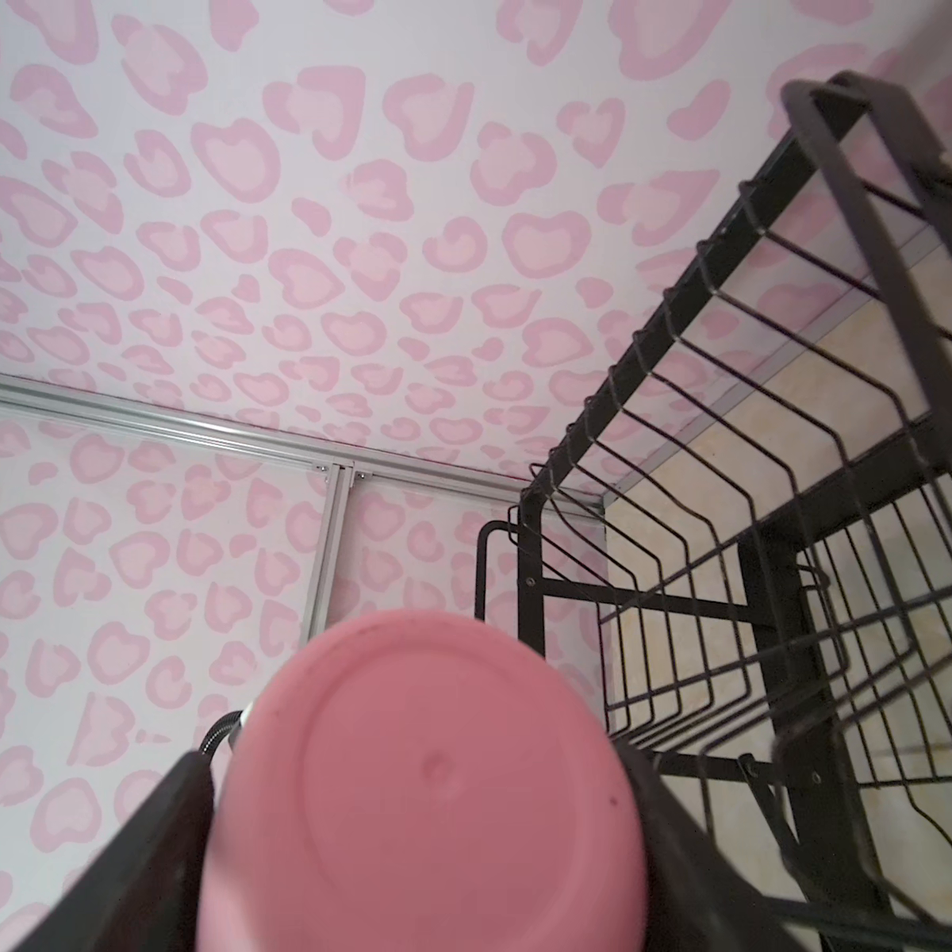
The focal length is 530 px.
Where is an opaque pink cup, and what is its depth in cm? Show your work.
Position in the image: (429, 815)
Edge pixels: (224, 781), (627, 781)
Span in pixels = 627 - 224 = 403 px
Real span ~ 6.1 cm
Distance from the camera = focal length * real span / span in pixels = 530 * 6.1 / 403 = 8.0 cm
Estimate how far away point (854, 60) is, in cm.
31.7
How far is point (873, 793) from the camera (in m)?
0.332
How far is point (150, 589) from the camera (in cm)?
70.7
